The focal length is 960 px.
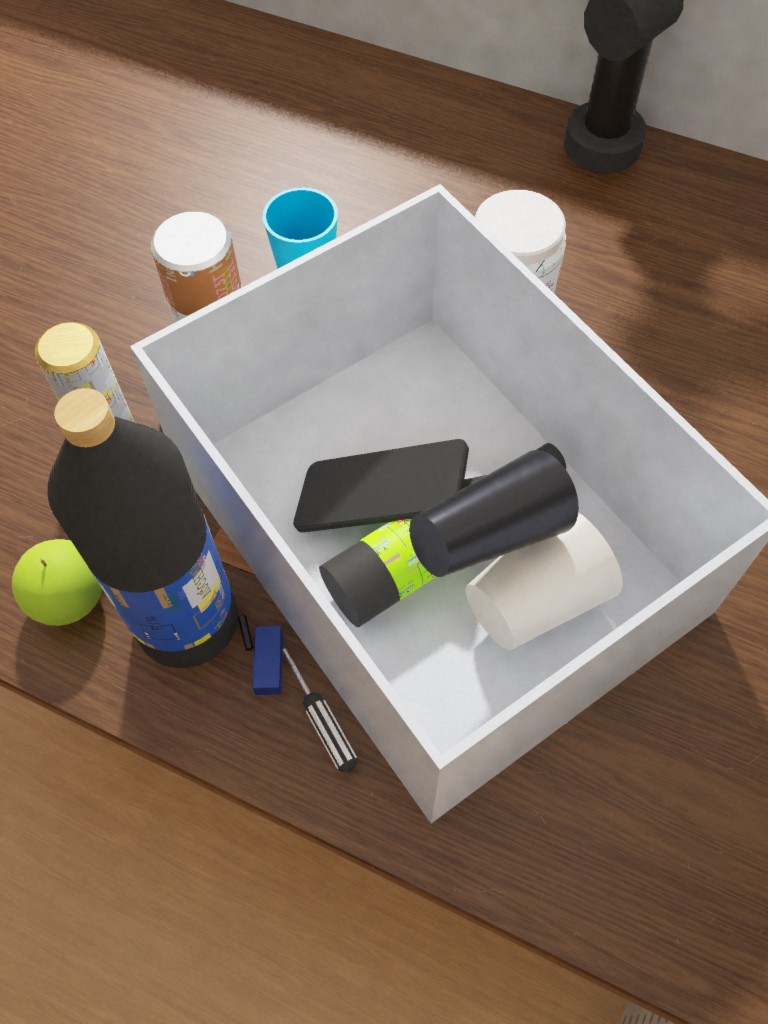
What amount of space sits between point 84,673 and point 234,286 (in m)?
0.384

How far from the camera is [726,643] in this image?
0.801 meters

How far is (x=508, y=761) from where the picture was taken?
736 mm

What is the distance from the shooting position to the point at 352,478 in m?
0.843

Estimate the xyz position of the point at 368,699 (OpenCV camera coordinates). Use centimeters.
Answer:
(-1.1, 13.2, 67.4)

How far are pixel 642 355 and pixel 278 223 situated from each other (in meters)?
0.378

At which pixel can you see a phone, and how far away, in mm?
(380, 485), 823 mm

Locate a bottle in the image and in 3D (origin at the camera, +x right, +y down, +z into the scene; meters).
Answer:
(141, 531), at (-0.150, 0.012, 0.594)

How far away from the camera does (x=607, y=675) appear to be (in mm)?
713

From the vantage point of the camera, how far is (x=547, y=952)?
0.691 metres

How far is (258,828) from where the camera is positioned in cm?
151.5

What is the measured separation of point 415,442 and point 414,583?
0.166m

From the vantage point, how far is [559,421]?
0.855m

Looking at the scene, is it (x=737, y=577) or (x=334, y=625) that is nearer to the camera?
(x=334, y=625)

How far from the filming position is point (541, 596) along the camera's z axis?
0.740 m

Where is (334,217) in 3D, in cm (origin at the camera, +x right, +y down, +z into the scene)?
(-4.6, -27.3, 89.1)

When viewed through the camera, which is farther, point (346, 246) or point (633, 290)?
point (633, 290)

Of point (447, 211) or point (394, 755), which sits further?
point (447, 211)

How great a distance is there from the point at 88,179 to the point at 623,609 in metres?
0.747
